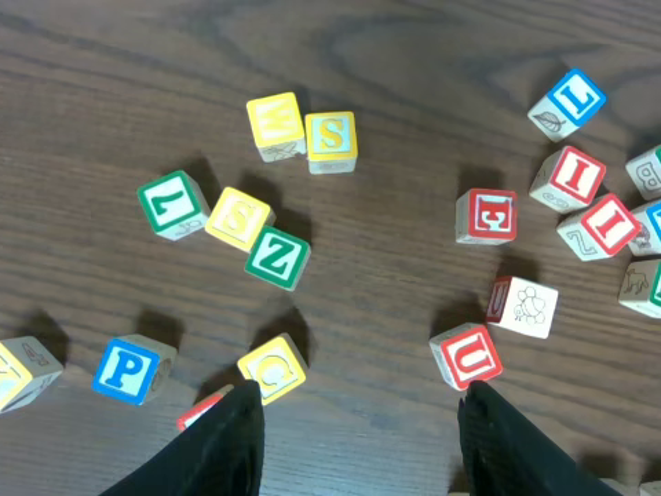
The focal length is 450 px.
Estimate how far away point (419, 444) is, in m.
0.283
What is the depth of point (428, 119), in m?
0.309
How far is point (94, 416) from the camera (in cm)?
27.2
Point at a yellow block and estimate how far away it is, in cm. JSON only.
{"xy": [274, 365], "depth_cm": 25.4}
